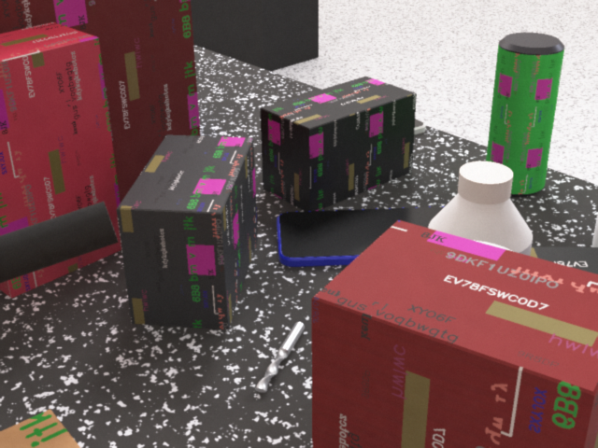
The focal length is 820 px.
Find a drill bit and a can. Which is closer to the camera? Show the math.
Drill bit: at (280, 356), depth ≈ 52.1 cm
Can: at (524, 107), depth ≈ 67.9 cm
Comparison: 52.1 < 67.9
Closer: drill bit
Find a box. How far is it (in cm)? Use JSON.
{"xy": [190, 231], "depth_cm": 52.1}
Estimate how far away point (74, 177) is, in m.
0.594
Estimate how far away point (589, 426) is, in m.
0.256
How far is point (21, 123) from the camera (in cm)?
55.0
